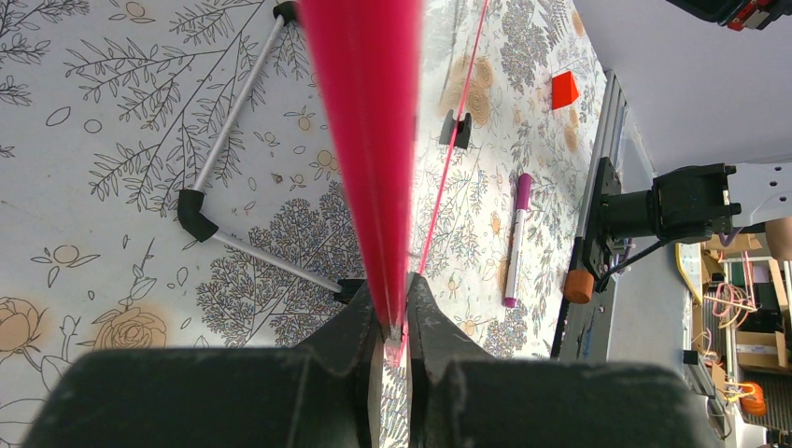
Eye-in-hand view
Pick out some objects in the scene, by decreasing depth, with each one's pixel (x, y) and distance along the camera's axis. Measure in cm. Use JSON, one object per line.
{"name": "cardboard box", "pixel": [761, 352], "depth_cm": 288.6}
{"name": "orange plastic object", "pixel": [565, 91], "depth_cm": 50.5}
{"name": "purple and white marker", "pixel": [524, 183], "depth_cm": 41.8}
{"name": "black plastic clip", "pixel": [462, 129], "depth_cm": 35.5}
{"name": "black plastic clip", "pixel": [190, 203], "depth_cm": 19.1}

